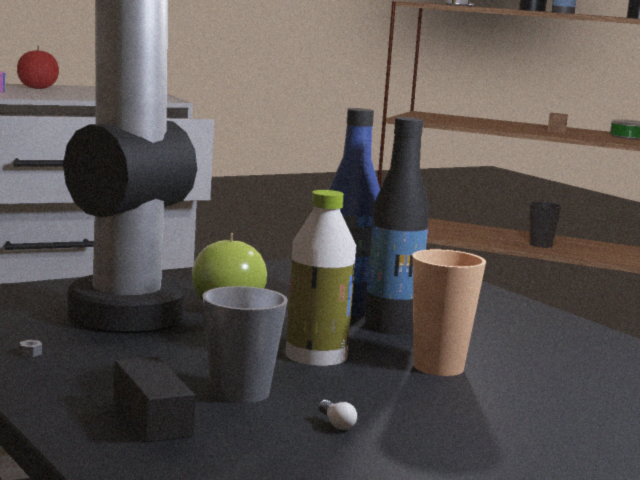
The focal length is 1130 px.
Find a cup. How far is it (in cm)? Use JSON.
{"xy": [444, 308], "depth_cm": 108.4}
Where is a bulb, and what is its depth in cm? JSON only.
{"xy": [339, 414], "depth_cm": 94.1}
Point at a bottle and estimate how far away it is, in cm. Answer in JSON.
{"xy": [321, 285], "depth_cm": 109.3}
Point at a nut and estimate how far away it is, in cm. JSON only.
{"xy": [30, 348], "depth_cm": 107.5}
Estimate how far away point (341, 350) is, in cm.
111.9
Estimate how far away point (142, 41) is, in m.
1.130
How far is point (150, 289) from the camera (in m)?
1.192
